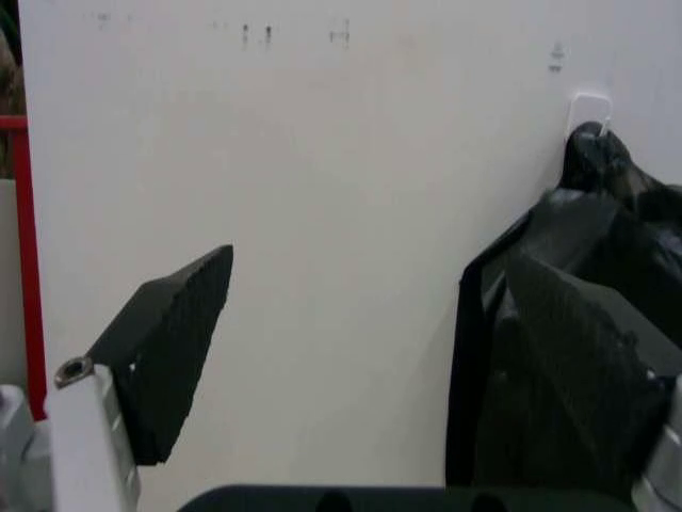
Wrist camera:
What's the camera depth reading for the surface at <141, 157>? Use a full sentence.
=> From where the picture was taken, the surface at <141, 157> is about 18.6 inches away.
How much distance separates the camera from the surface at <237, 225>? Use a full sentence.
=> The surface at <237, 225> sits 19.0 inches from the camera.
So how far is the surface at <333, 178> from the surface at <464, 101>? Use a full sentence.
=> The straight-line distance between the surface at <333, 178> and the surface at <464, 101> is 7.4 inches.
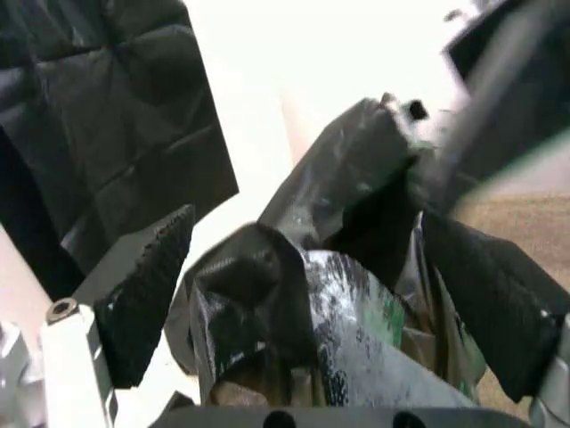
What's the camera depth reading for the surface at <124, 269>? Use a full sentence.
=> From where the picture was taken, the surface at <124, 269> is about 3.3 inches away.
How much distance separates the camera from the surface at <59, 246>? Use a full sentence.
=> The surface at <59, 246> sits 12.0 inches from the camera.
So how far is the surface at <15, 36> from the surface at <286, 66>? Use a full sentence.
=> The straight-line distance between the surface at <15, 36> and the surface at <286, 66> is 22.2 inches.
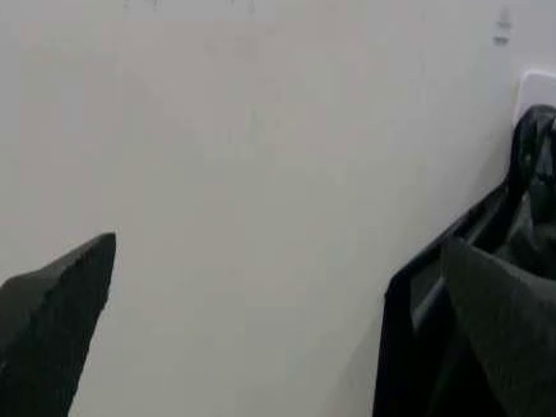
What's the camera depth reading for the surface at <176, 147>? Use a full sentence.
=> From where the picture was taken, the surface at <176, 147> is about 18.1 inches away.
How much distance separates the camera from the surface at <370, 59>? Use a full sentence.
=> The surface at <370, 59> sits 18.5 inches from the camera.
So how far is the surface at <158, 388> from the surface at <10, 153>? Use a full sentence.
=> The straight-line distance between the surface at <158, 388> and the surface at <10, 153> is 10.3 inches.
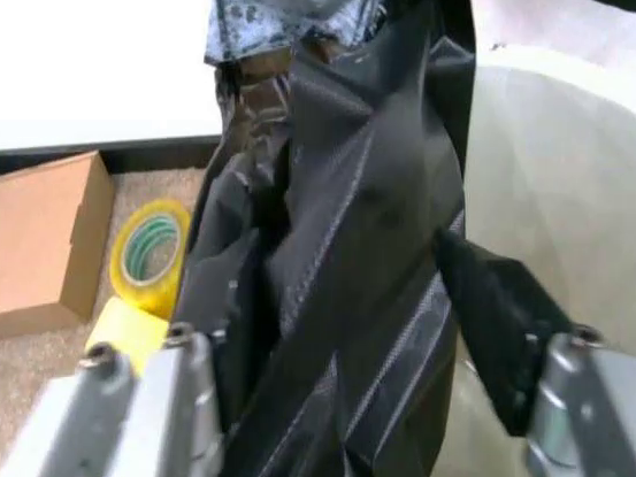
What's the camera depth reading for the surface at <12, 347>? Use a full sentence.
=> From where the picture was taken, the surface at <12, 347> is about 20.4 inches away.
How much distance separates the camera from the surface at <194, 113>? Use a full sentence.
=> The surface at <194, 113> sits 20.1 inches from the camera.
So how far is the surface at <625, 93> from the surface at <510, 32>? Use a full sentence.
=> The straight-line distance between the surface at <625, 93> and the surface at <510, 32> is 8.6 inches.
